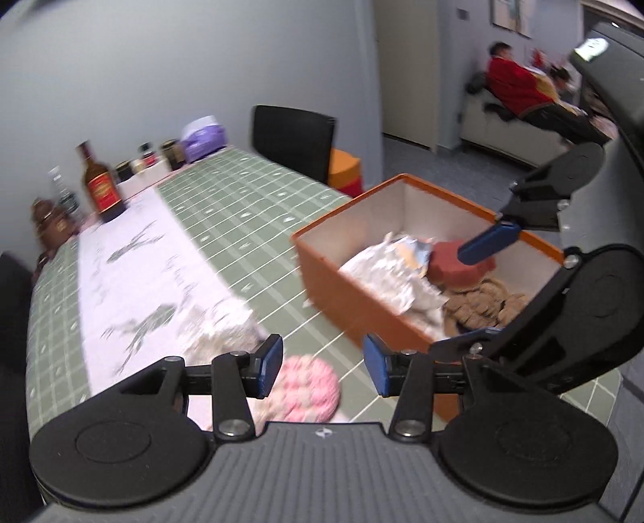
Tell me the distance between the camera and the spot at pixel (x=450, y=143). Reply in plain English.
Maybe 222.1 cm.
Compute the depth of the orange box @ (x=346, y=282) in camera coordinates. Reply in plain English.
It's roughly 29.6 cm from the lens.
